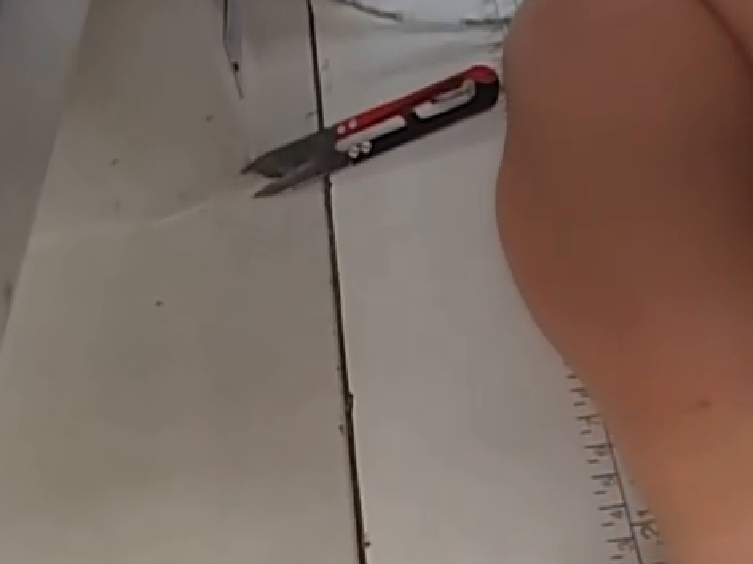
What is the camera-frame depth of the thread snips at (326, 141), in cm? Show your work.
Opposite edges: (259, 175), (499, 76)
Physical span parallel to the image plane: about 10.3 cm
Apparent span = sqrt((499 - 259)^2 + (175 - 76)^2) = 260 px
Focal length: about 900 px
Distance = focal length * physical span / apparent span = 900 * 10.3 / 260 = 35.7 cm
